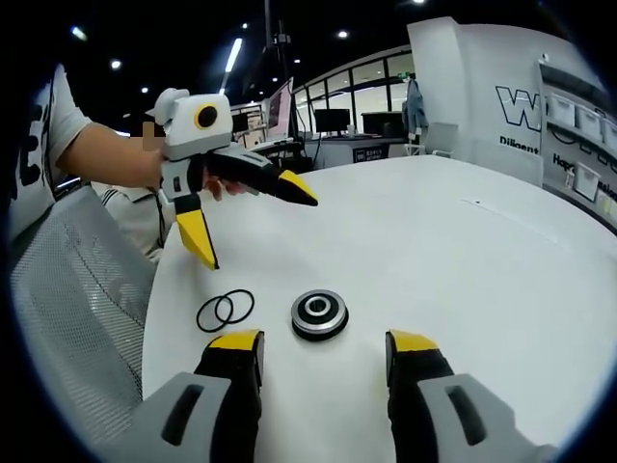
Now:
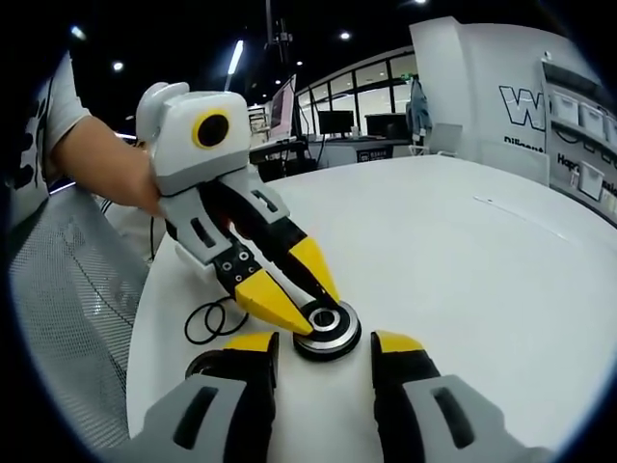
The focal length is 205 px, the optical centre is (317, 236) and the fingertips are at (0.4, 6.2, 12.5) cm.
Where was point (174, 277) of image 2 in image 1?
[185, 270]
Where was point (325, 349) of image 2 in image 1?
[318, 330]
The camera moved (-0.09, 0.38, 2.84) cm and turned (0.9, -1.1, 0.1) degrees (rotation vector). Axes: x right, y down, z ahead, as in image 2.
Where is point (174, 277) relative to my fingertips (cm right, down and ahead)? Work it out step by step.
In image 1: (185, 270)
Lens distortion: too large to triangulate
Estimated depth ≈ 20.7 cm
Right of the camera ≈ -17.8 cm
Down from the camera ≈ 5.1 cm
From the fingertips = (right, down, depth) − fingertips = (-17.8, 5.1, 20.7) − (0.4, 6.2, 12.5) = (-18.2, -1.1, 8.2) cm
Is that point where the fingertips would close? no
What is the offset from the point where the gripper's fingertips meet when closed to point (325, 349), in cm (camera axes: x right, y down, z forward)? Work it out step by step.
In image 1: (318, 330)
Lens distortion: too large to triangulate
Estimated depth ≈ 10.5 cm
Right of the camera ≈ 0.5 cm
Down from the camera ≈ 6.5 cm
From the fingertips = (right, down, depth) − fingertips = (0.5, 6.5, 10.5) − (0.4, 6.2, 12.5) = (0.1, 0.3, -2.0) cm
Is that point where the fingertips would close? yes
